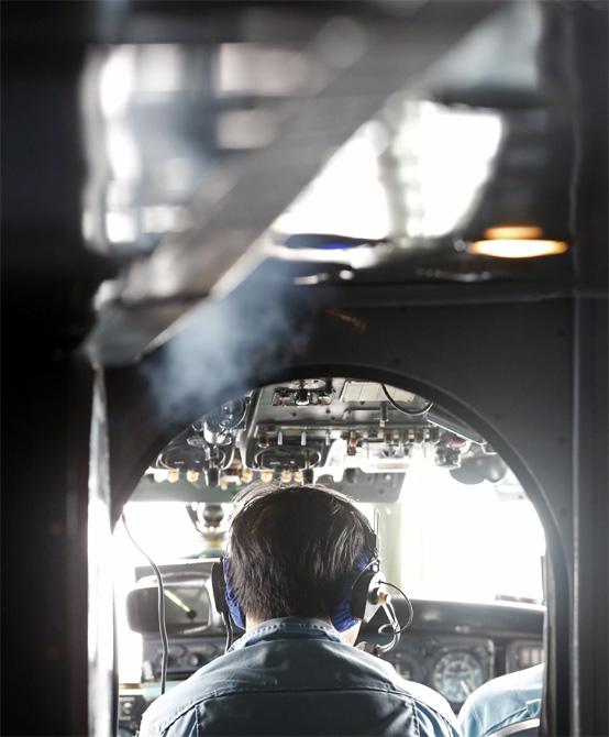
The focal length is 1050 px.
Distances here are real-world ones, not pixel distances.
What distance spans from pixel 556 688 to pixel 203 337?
1010mm

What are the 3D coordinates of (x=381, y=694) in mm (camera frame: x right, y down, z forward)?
(172, 722, 2314)

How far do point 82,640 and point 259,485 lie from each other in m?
1.22

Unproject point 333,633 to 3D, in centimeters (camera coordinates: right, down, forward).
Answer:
(7, 62, 246)

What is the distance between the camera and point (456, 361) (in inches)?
84.8

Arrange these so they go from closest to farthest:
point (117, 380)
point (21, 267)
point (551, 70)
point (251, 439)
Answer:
point (551, 70) → point (21, 267) → point (117, 380) → point (251, 439)

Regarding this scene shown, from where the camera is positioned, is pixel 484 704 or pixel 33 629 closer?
pixel 33 629

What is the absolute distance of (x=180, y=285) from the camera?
1475 mm

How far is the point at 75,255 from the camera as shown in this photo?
5.37 ft

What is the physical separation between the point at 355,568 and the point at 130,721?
107 inches

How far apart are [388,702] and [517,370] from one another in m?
0.79

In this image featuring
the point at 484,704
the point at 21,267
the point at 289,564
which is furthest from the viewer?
the point at 484,704

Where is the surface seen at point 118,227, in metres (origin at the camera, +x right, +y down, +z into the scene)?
(-0.27, -0.21, 1.53)

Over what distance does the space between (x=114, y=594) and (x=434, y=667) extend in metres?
3.50

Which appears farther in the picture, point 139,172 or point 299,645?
point 299,645

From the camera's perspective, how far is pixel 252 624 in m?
2.57

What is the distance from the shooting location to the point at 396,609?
5168 mm

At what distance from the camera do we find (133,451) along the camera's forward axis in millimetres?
2145

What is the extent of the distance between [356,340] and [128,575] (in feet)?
14.7

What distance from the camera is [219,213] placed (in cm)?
125

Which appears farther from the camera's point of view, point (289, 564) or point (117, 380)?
point (289, 564)

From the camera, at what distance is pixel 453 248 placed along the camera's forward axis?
71.5 inches

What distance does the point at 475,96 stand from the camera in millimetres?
1247
